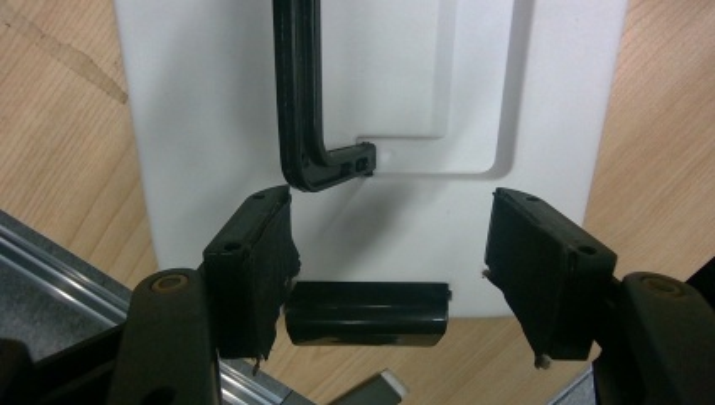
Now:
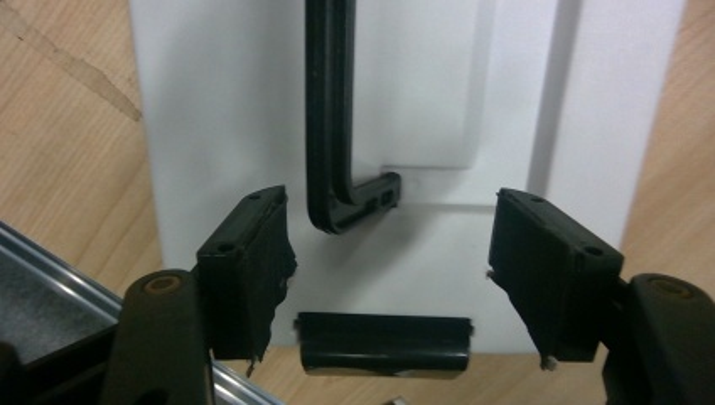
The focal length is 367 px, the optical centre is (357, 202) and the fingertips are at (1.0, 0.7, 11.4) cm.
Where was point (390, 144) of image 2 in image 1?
[363, 115]
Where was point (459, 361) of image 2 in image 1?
[439, 326]
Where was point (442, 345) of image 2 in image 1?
[423, 310]
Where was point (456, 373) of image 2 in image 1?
[436, 338]
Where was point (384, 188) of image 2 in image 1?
[359, 156]
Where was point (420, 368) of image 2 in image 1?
[403, 333]
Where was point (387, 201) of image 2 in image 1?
[362, 168]
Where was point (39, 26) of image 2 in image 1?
[26, 12]
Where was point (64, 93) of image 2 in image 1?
[53, 77]
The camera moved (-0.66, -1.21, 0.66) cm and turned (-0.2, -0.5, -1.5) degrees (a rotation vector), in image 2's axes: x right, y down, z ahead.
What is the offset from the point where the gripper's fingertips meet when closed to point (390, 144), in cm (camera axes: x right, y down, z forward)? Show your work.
In image 1: (363, 115)
Lens distortion: small
Without the rotation = (363, 115) rotated by (0.2, 0.5, 1.5) degrees = (369, 114)
Shift in y = 114 − 144 = -30 px
Pixels from centre = 114 − 202 = -88 px
Depth = (focal length × move down − pixels from centre × move ahead) ÷ shift = (367 × (-1.21) − (-88) × 0.66) ÷ (-30) = (-444.07 − (-58.08)) ÷ (-30) = -385.99 ÷ (-30) = 12.9 cm
Right of the camera = (x − centre x) × depth ÷ focal length = (390 − 357) × 12.9 ÷ 367 = 1.2 cm
Down from the camera = (y − centre y) × depth ÷ focal length = (144 − 202) × 12.9 ÷ 367 = -2.0 cm
From the fingertips = (right, down, depth) − fingertips = (1.2, -2.0, 12.9) − (1.0, 0.7, 11.4) = (0.2, -2.7, 1.5) cm
Would closing now pinch that exact spot? no
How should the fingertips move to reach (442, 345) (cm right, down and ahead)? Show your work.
In image 1: (423, 310)
Lens distortion: small
Without the rotation = (423, 310) rotated by (0.2, 0.5, 1.5) degrees = (423, 311)
Shift in y = 311 − 345 = -34 px
Pixels from centre = 311 − 202 = 109 px
Depth = (focal length × move down − pixels from centre × move ahead) ÷ shift = (367 × (-1.21) − 109 × 0.66) ÷ (-34) = (-444.07 − 71.94) ÷ (-34) = -516.01 ÷ (-34) = 15.2 cm
Right of the camera = (x − centre x) × depth ÷ focal length = (442 − 357) × 15.2 ÷ 367 = 3.5 cm
Down from the camera = (y − centre y) × depth ÷ focal length = (345 − 202) × 15.2 ÷ 367 = 5.9 cm
From the fingertips = (right, down, depth) − fingertips = (3.5, 5.9, 15.2) − (1.0, 0.7, 11.4) = (2.5, 5.2, 3.8) cm
Would closing now pinch that exact spot? no
